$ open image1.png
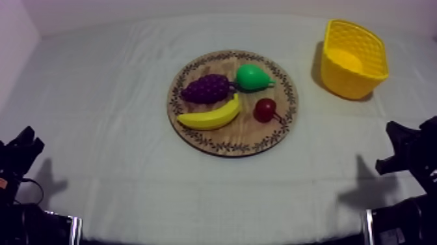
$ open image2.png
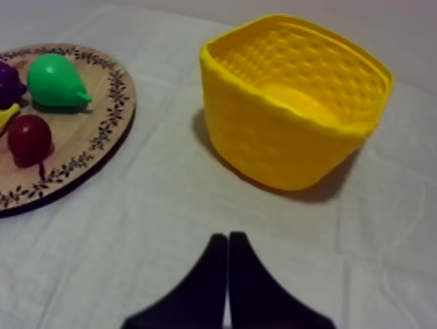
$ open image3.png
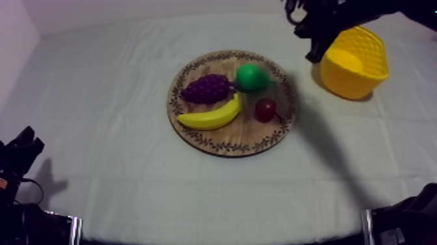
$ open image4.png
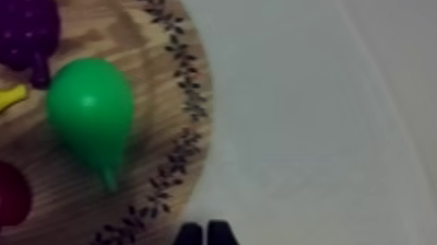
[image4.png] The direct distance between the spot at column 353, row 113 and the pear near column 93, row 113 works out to 27.2 centimeters.
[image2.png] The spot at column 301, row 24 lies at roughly 40.6 centimeters from the camera.
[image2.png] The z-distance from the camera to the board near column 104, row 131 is 33.9 centimeters.
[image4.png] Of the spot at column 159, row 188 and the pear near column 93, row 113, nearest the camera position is the pear near column 93, row 113.
